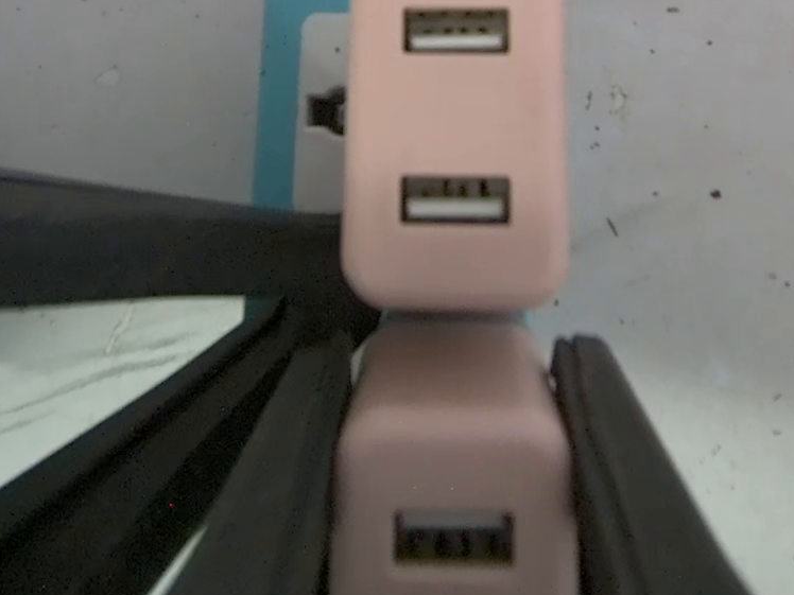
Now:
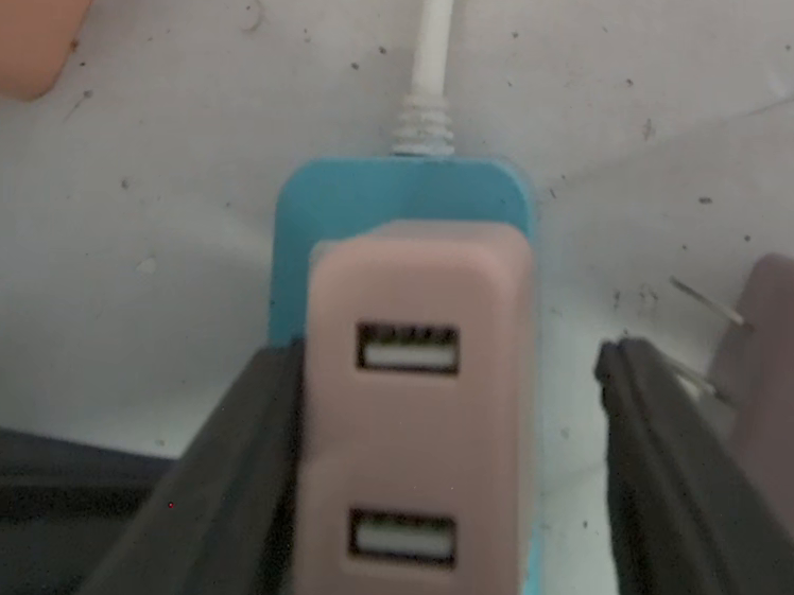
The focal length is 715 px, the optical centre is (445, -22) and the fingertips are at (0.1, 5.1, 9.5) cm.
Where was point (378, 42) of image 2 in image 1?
out of view
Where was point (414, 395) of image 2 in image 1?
[464, 70]
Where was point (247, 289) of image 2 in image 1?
[223, 97]
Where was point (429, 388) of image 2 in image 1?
[480, 64]
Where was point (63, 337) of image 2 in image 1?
[15, 149]
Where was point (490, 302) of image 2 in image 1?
out of view
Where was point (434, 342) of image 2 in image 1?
[480, 29]
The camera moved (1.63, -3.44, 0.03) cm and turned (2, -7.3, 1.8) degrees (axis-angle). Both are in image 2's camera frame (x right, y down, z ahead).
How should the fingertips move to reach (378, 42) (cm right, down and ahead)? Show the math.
Match in image 1: out of view, so can't triangulate
Estimated depth ≈ 17.2 cm
Right of the camera = (x - centre x) * depth / focal length = (378 - 445) * 17.2 / 715 = -1.6 cm
Down from the camera = (y - centre y) * depth / focal length = (42 - (-22)) * 17.2 / 715 = 1.5 cm
Offset = (right, down, depth) - fingertips = (-1.6, 1.5, 17.2) - (0.1, 5.1, 9.5) = (-1.7, -3.6, 7.7) cm
Between the fingers? no
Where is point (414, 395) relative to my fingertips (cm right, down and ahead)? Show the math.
Match in image 1: (464, 70)
Lens distortion: small
With the camera's turn undone = (464, 70) rotated by (-2, 7.3, -1.8) degrees = (560, 95)
Shift in y = 95 - 395 = -300 px
Pixels from centre = 95 - (-22) = 117 px
Depth = (focal length * move down - pixels from centre * move ahead) / shift = (715 * (-3.44) - 117 * 0.03) / (-300) = (-2459.6 - 3.51) / (-300) = -2463.11 / (-300) = 8.2 cm
Right of the camera ≈ -0.4 cm
Down from the camera ≈ 4.5 cm
Offset = (right, down, depth) - fingertips = (-0.4, 4.5, 8.2) - (0.1, 5.1, 9.5) = (-0.5, -0.6, -1.3) cm
Between the fingers? maybe
